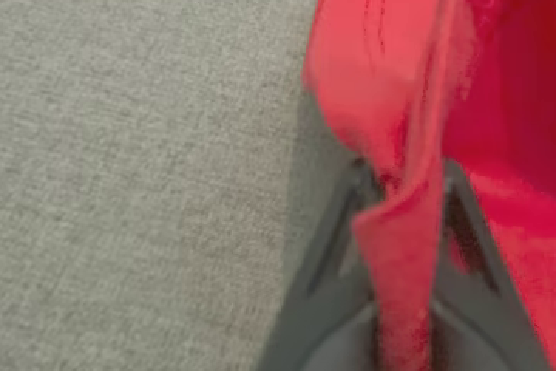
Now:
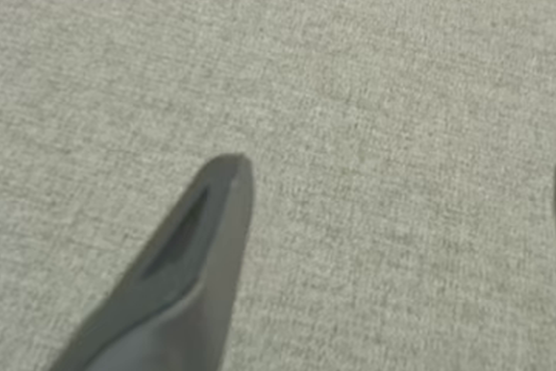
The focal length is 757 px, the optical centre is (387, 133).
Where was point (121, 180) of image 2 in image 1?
out of view
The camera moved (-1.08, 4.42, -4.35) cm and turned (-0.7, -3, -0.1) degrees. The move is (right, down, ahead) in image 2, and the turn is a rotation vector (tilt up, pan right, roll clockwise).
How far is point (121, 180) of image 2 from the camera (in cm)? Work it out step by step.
Same point in image 1: out of view, so can't triangulate
Estimated depth ≈ 16.4 cm
